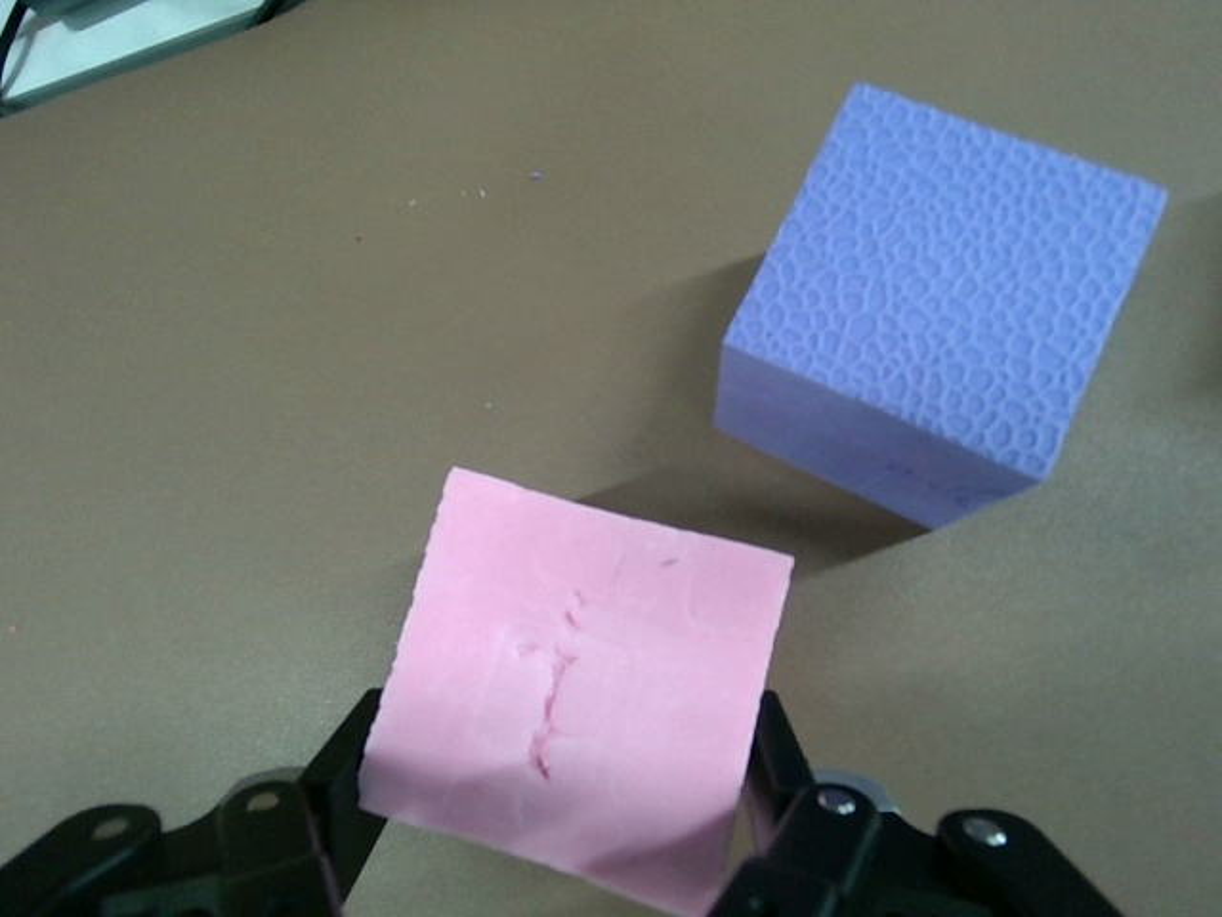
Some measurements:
The true width of the light blue block at <923, 323> is 58 mm.
The depth of the light blue block at <923, 323> is 129 mm.
